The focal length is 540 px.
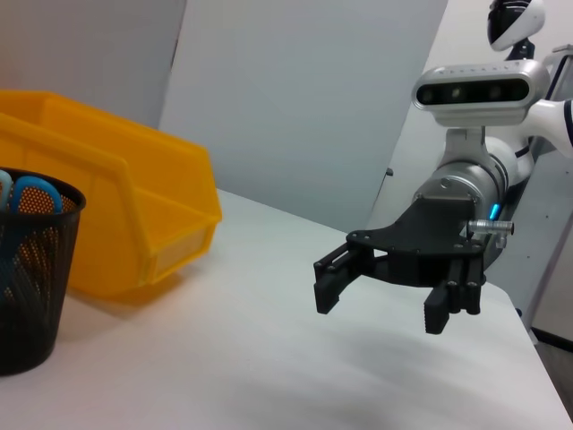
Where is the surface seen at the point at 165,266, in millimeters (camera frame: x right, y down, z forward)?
(-94, 41, 446)

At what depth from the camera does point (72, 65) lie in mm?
632

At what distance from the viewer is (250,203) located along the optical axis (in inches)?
33.12

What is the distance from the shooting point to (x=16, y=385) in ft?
1.059

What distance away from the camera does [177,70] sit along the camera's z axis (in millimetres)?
888

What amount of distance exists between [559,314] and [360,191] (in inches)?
64.35

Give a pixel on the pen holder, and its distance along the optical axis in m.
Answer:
[36,270], 0.321 m

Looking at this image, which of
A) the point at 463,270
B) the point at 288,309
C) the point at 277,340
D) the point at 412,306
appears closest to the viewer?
the point at 463,270

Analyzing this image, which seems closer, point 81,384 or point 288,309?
point 81,384

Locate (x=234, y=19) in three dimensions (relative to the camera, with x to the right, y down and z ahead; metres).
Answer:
(-0.073, -0.314, 0.869)

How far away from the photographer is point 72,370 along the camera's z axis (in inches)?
13.82

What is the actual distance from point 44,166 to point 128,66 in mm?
377

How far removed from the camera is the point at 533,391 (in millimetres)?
511

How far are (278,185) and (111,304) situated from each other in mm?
534

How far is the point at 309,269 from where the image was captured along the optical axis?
64.8cm

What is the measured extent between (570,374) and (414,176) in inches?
41.61

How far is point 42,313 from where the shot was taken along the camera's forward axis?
0.336 m

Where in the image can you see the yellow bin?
[135, 216]

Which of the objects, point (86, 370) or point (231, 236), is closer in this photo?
point (86, 370)
